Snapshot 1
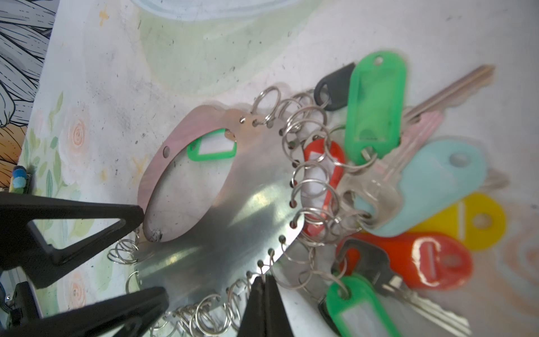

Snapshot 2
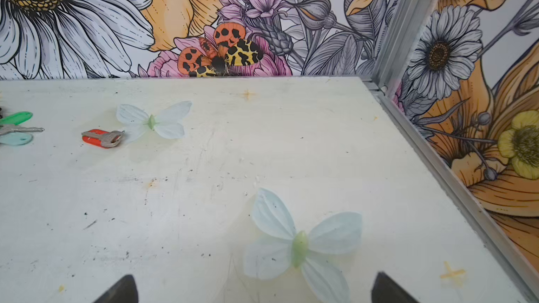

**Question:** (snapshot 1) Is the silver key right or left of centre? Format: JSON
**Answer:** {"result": "right"}

